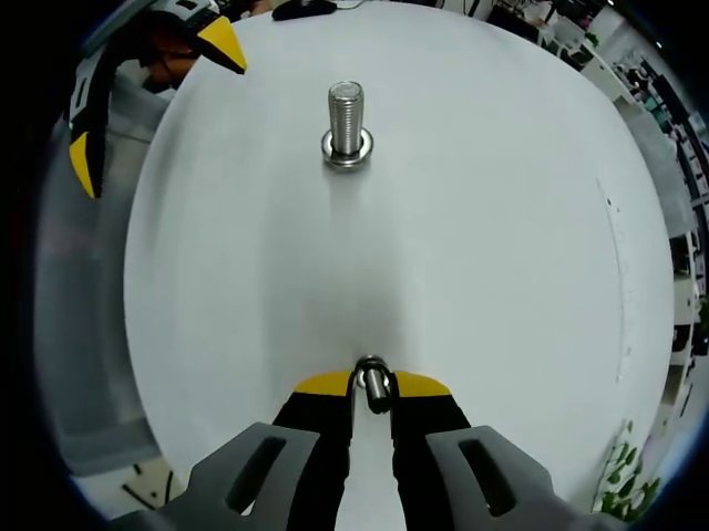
Judging from the image, how far is the spot at pixel 359,200 from the spot at pixel 212,145?
A) 0.077 meters B) 0.150 meters C) 0.291 meters
B
is the camera less than 0.07 meters away from the spot at pixel 480,173
A) No B) Yes
A
Compute the depth of the spot at pixel 212,145 in camera coordinates.
A) 0.020 meters B) 0.159 meters C) 0.080 meters D) 0.040 meters
B
What's the range from the camera to the spot at pixel 501,284?
A) 0.152 meters B) 0.073 meters C) 0.035 meters
A
What depth does the camera see the spot at pixel 542,224 at?
A) 0.162 meters B) 0.090 meters C) 0.291 meters D) 0.524 meters
A
